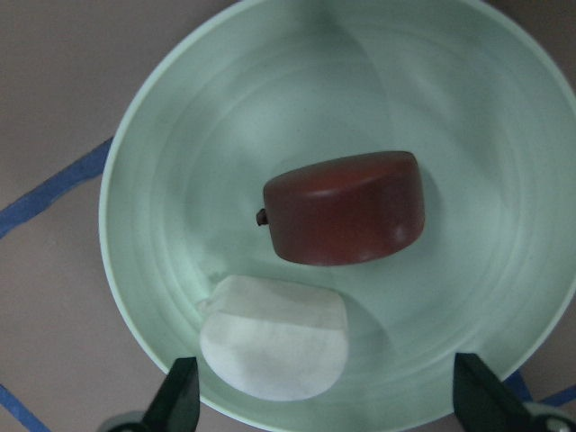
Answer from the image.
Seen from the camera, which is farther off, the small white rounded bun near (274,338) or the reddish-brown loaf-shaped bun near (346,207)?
the small white rounded bun

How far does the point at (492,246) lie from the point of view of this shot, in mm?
195mm

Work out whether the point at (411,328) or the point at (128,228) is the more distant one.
the point at (411,328)

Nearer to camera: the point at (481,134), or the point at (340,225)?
the point at (340,225)

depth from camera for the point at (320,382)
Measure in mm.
171mm

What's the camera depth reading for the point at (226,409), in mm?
192mm

